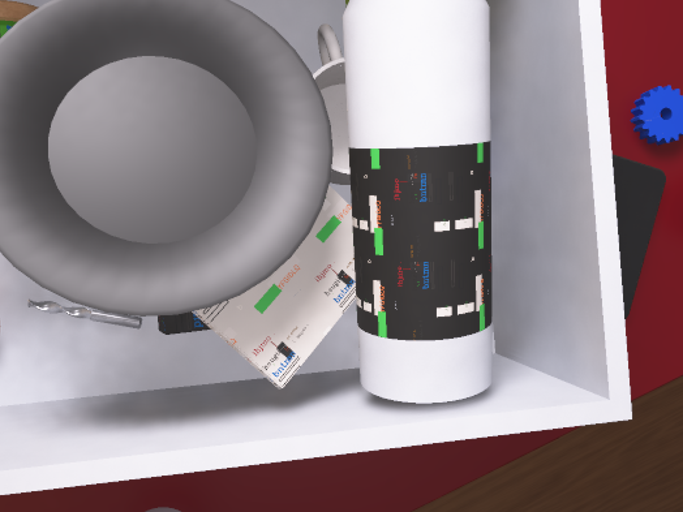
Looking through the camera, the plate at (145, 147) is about 456 millimeters away.
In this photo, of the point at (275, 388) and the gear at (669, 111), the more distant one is the gear at (669, 111).
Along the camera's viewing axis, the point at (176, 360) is 625 millimeters out.
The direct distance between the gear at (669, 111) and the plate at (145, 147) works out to 468 millimeters.
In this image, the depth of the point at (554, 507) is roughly 1568 millimeters.
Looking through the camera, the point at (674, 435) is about 1598 millimeters away.
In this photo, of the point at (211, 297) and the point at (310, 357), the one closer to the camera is the point at (211, 297).
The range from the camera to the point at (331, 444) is 421 millimeters.
